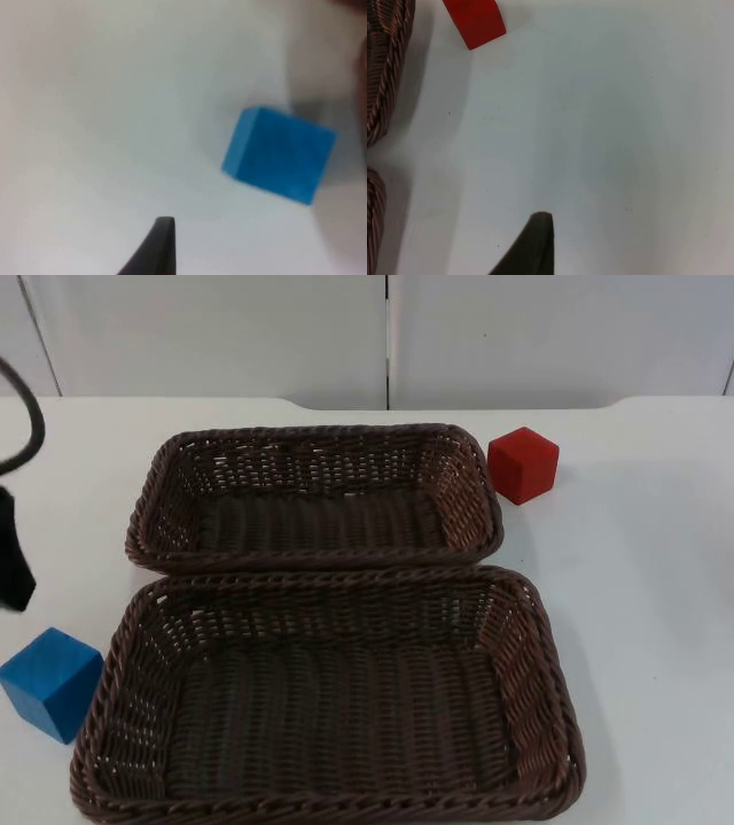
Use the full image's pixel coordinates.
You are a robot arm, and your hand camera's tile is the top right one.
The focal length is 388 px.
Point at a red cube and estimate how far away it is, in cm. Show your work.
Pixel: (472, 12)
Opposite edges: (453, 22), (495, 1)
Apparent span = √((495 - 453)² + (22 - 1)²) = 47 px
Actual span ≈ 4.9 cm
Depth = focal length × actual span / apparent span = 388 × 4.9 / 47 = 40.5 cm
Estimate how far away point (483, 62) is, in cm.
44.7
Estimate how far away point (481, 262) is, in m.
0.372
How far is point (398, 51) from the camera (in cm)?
37.7
